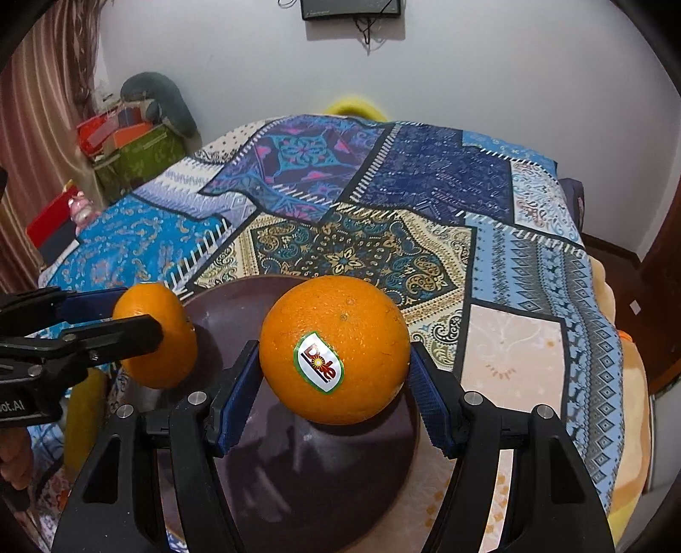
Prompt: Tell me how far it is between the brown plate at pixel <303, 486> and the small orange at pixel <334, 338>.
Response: About 9.4cm.

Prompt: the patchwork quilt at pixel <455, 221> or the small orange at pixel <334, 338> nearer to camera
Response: The small orange.

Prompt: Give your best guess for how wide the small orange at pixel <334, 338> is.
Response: About 6.1cm.

